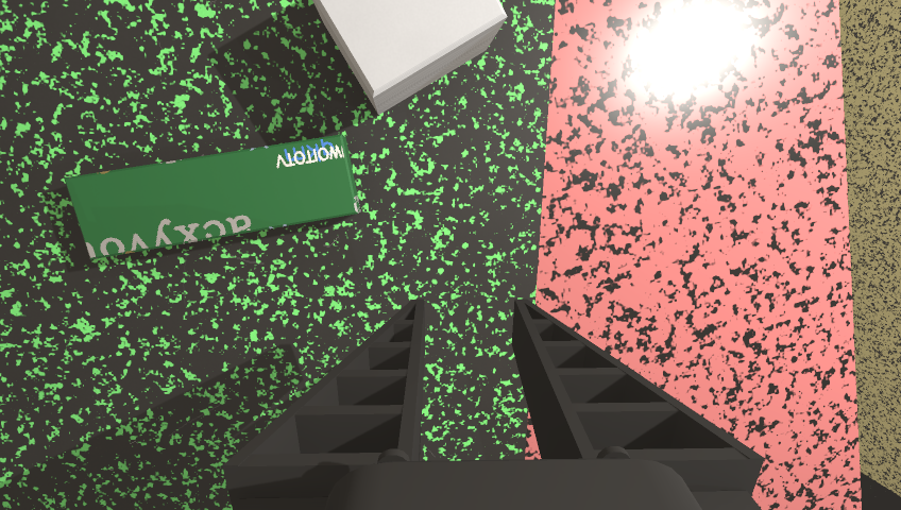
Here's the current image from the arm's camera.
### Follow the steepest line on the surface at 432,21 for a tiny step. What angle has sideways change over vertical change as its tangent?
90 degrees

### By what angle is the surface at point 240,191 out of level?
0 degrees

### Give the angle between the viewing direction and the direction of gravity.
11 degrees

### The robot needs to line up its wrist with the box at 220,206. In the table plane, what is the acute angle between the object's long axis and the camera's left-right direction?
9 degrees

